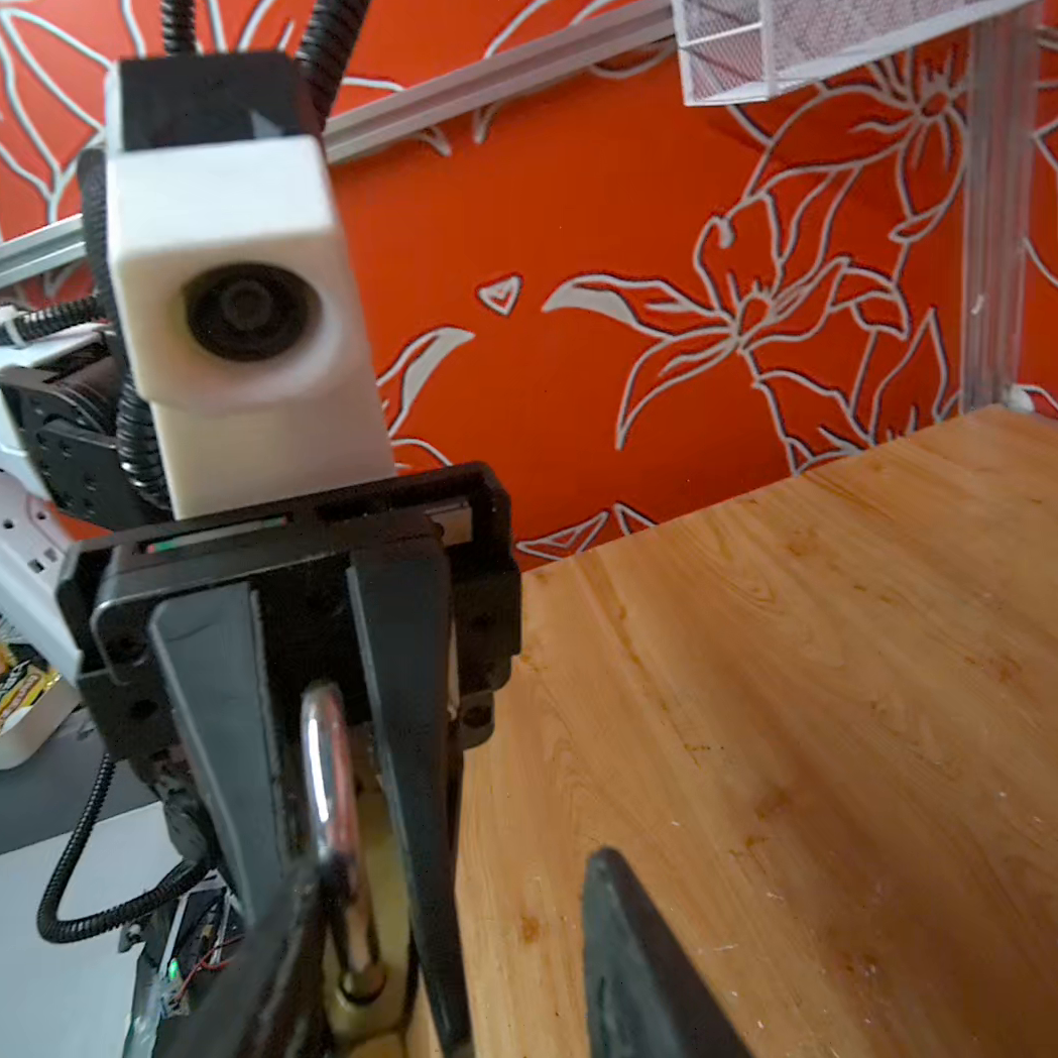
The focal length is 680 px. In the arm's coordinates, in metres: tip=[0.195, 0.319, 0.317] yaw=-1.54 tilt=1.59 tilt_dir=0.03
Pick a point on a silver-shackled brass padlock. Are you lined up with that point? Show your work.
Silver-shackled brass padlock: at (326, 785)
Where the gripper would land if lowered vertically: (471, 940)
Gap right in the picture ≈ -0.017 m
Gap up in the picture ≈ 0.012 m
Picture right, in the arm's axes = (cos(yaw), sin(yaw)) = (cos(-1.54), sin(-1.54)) = (0.031, -1.000)
Picture up, in the arm's axes = (-sin(yaw), cos(yaw)) = (1.000, 0.031)
Move = gap right × picture right + gap up × picture up = -0.017 × (0.031, -1.000) + 0.012 × (1.000, 0.031) = (0.011, 0.017) m
Target = tip + move = (0.195, 0.319) + (0.011, 0.017) = (0.206, 0.336) m
Length of the move = √(0.011² + 0.017²) = 0.02025 m
Lined up (within 0.02 m)? 0.02025 ≥ 0.02, so no
